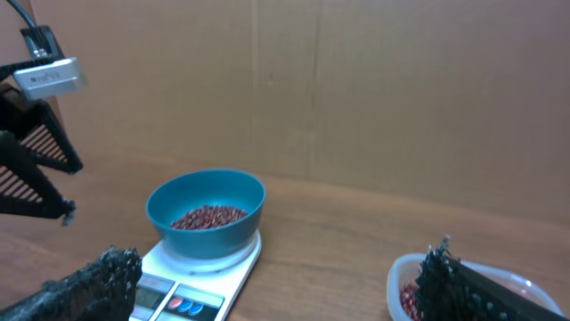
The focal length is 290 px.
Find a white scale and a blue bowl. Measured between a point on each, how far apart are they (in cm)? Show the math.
White scale: at (189, 288), depth ≈ 36.7 cm
Blue bowl: at (228, 187), depth ≈ 49.7 cm
Gap across the image ≈ 11.9 cm
Depth gap = 49.7 - 36.7 = 13.0 cm
Straight-line distance = sqrt(gap across the image^2 + depth gap^2) = sqrt(11.9^2 + 13.0^2) = 17.6 cm
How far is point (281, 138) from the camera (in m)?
0.666
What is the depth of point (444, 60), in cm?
50.1
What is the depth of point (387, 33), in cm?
51.6
